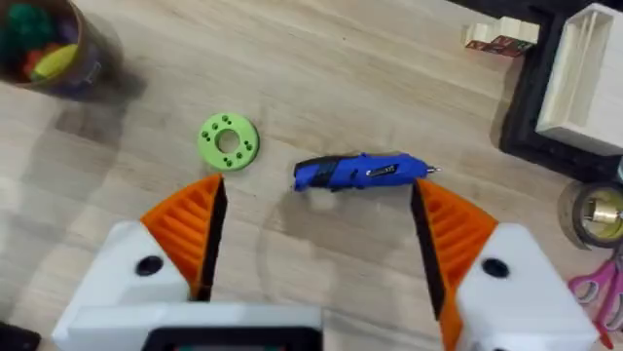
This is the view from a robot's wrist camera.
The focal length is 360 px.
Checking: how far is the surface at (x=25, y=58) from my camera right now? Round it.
That's 49 cm.
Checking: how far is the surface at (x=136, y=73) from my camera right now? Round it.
That's 55 cm.
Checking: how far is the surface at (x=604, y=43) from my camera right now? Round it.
That's 48 cm.
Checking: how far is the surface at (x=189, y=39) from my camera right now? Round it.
That's 56 cm.
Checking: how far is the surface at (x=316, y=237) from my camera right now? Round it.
That's 55 cm.
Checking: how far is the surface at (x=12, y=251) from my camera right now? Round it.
That's 53 cm.
